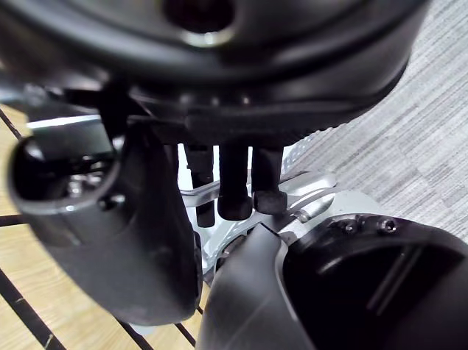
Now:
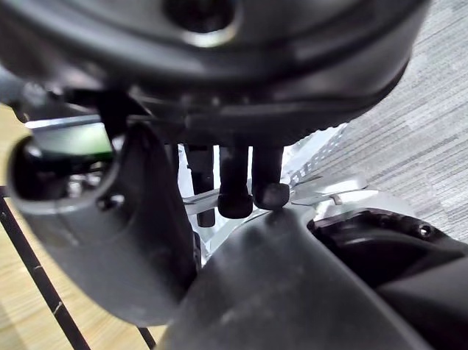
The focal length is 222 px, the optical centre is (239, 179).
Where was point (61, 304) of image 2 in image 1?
[52, 336]
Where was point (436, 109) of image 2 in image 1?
hidden
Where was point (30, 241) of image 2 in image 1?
[8, 274]
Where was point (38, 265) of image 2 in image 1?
[20, 298]
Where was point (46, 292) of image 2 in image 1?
[33, 325]
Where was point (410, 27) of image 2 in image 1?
on the gripper
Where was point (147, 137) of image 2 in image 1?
on the gripper
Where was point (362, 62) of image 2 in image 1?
on the gripper
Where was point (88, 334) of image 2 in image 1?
out of view
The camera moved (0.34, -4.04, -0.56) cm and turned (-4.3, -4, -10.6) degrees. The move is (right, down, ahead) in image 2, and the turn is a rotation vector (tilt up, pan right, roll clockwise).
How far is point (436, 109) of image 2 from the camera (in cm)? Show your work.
In image 1: hidden, so can't triangulate
Estimated depth ≈ 57.2 cm
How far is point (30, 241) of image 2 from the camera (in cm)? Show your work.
In image 1: (8, 274)
Lens distortion: too large to triangulate
Estimated depth ≈ 29.7 cm
